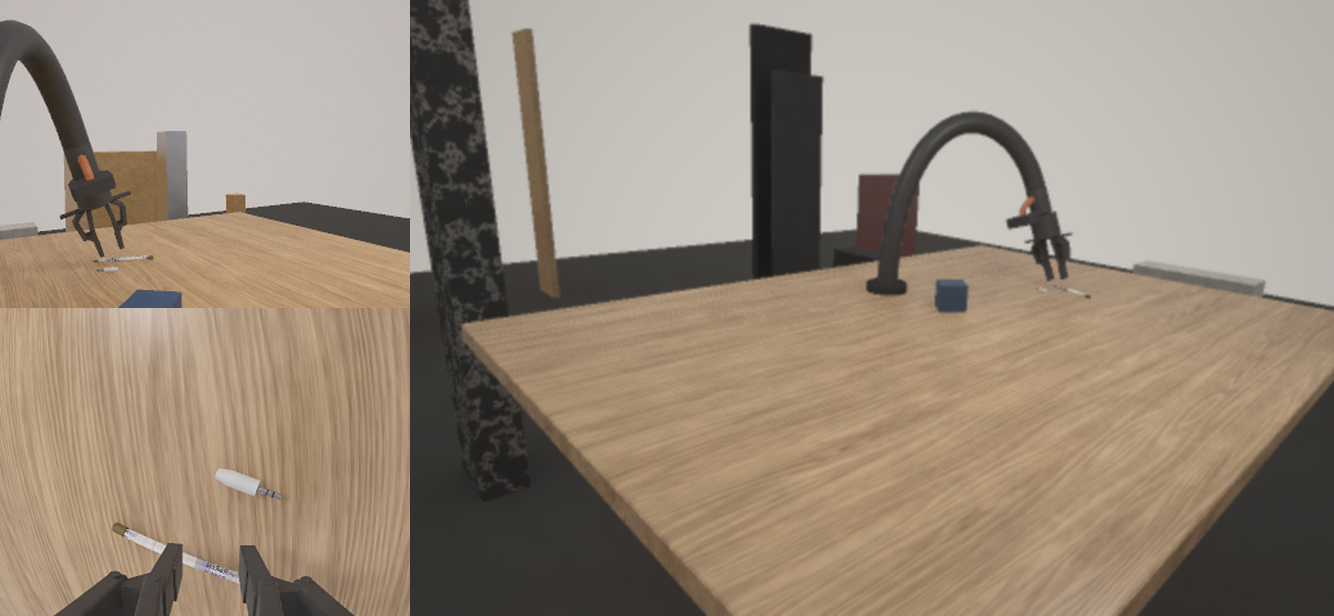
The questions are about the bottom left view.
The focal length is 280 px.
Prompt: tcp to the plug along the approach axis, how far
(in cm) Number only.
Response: 0.8

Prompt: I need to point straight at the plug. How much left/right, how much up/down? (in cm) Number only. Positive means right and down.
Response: [1.8, -4.0]

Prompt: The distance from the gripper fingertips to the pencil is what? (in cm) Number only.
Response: 3.8

